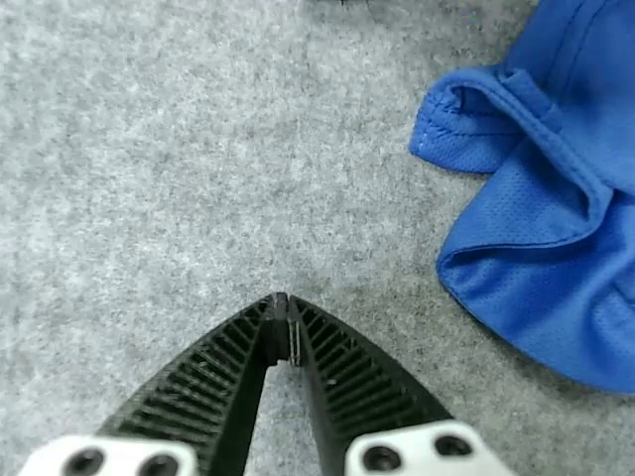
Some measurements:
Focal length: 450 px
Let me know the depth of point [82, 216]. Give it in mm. 138
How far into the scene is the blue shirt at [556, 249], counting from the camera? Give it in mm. 127
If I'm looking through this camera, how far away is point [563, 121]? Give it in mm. 130
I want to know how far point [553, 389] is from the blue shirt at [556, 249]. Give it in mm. 42
